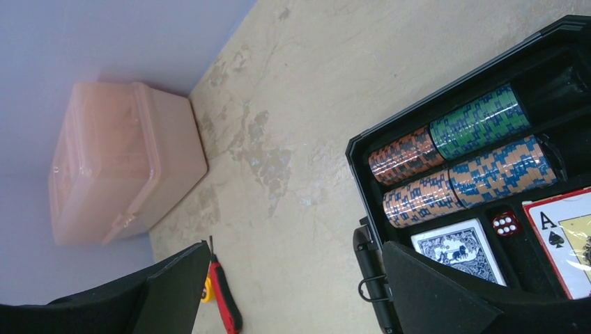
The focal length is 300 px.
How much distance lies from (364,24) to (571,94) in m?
0.224

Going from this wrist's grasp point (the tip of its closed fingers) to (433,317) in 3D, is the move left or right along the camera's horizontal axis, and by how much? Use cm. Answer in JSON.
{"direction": "right", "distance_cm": 4.3}

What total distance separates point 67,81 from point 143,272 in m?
0.610

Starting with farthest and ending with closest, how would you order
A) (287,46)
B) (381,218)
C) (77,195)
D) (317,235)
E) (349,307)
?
1. (77,195)
2. (287,46)
3. (317,235)
4. (349,307)
5. (381,218)

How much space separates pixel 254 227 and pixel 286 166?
134 millimetres

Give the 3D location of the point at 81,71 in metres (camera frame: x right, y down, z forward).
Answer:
(-0.390, -0.177, 0.531)

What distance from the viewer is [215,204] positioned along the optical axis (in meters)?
0.616

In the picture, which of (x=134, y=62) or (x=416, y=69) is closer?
(x=416, y=69)

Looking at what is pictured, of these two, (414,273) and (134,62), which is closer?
(414,273)

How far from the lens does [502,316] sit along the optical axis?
6.1cm

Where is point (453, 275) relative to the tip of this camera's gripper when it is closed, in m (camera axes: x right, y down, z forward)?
(0.049, -0.004, -0.055)

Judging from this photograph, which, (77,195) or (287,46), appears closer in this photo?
(287,46)

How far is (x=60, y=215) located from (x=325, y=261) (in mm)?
594

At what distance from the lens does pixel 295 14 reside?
0.446m

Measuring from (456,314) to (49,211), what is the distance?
962mm

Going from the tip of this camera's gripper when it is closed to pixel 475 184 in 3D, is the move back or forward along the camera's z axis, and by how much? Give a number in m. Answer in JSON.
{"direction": "forward", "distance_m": 0.100}

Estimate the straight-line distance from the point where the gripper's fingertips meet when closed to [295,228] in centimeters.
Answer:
31.5

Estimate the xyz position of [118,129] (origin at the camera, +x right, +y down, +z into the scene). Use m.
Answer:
(-0.315, -0.072, 0.520)

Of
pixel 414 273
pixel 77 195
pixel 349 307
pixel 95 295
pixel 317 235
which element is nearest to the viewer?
pixel 95 295

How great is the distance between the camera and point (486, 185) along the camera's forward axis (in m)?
0.242

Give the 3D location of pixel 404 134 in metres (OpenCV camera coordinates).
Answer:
(0.103, -0.036, 0.299)

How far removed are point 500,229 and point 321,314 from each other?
0.886 feet

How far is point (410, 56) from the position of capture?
0.329 metres

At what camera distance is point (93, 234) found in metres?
0.701

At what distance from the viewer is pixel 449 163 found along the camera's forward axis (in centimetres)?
27.6

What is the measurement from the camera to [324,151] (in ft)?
1.364

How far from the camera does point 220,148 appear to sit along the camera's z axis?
0.594 metres
